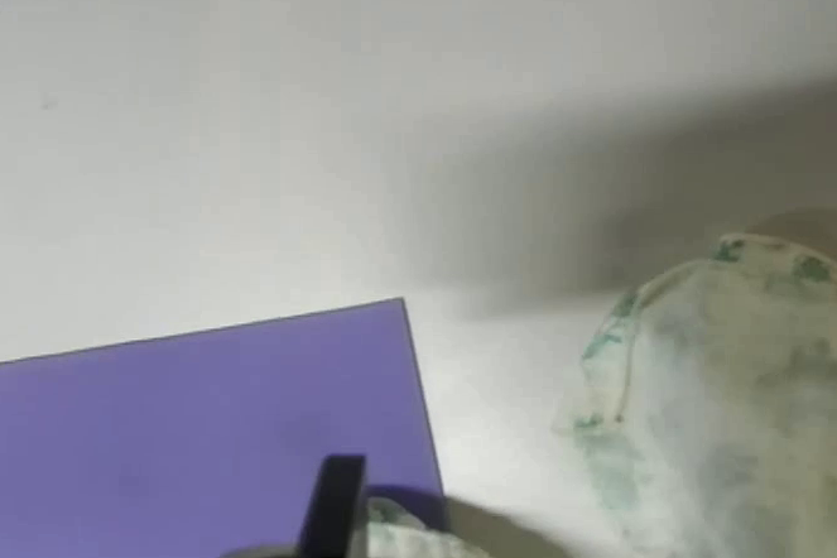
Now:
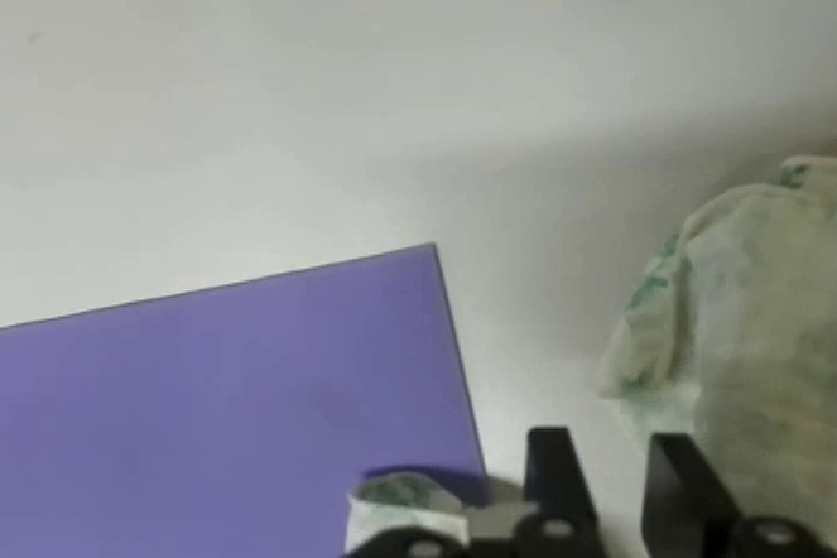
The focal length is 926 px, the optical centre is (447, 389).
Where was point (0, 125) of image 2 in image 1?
[10, 179]
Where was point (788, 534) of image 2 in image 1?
on the gripper
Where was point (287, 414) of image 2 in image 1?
[266, 446]
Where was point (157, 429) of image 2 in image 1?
[148, 456]
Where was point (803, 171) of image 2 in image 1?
[739, 245]
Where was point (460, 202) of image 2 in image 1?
[425, 261]
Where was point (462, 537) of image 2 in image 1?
out of view
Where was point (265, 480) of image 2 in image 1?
[246, 504]
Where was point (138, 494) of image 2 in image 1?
[129, 513]
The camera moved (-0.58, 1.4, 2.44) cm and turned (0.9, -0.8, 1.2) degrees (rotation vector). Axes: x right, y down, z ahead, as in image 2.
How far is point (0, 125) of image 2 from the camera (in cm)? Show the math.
Same point in image 1: (10, 179)
Lens distortion: small
Without the rotation = (10, 179) rotated by (-0.9, 0.8, -1.2) degrees = (23, 205)
Disparity in y = 205 − 125 = 80 px
Pixels from centre = 205 − 389 = -184 px
Depth = (focal length × move down − pixels from centre × move ahead) ÷ disparity = (926 × 1.4 − (-184) × 2.44) ÷ 80 = (1296.4 − (-448.96)) ÷ 80 = 1745.36 ÷ 80 = 21.8 cm
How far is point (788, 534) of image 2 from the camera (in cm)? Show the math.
Same point in image 1: it moves with the camera, so can't triangulate
Depth ≈ 12.8 cm
